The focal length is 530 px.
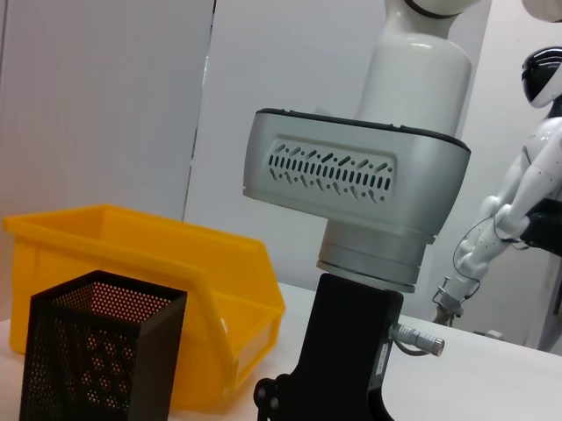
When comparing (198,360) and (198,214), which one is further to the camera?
(198,214)

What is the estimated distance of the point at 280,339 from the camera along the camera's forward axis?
1.991 feet

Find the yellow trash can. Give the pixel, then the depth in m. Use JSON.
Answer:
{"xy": [158, 264], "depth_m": 0.401}

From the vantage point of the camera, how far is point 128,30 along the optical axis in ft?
2.076

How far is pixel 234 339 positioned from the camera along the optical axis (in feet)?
1.703

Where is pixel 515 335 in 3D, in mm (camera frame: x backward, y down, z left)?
(-2516, 573, -1118)

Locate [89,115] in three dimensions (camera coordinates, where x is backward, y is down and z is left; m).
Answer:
(-0.592, -0.107, 0.204)

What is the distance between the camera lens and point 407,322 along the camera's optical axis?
73.9cm

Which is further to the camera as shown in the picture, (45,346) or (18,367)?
(18,367)

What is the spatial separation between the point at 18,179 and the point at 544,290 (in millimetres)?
1938

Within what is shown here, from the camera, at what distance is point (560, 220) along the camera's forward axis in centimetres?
189.1

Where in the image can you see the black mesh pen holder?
(97, 350)

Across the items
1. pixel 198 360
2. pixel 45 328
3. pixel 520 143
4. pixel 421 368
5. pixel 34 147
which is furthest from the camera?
pixel 520 143

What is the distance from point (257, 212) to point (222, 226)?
63 millimetres

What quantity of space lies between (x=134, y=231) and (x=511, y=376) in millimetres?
451

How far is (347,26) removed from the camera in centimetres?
79.8

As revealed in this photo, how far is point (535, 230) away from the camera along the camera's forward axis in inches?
74.50

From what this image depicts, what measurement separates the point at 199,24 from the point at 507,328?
2.248m

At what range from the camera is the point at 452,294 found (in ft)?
6.472
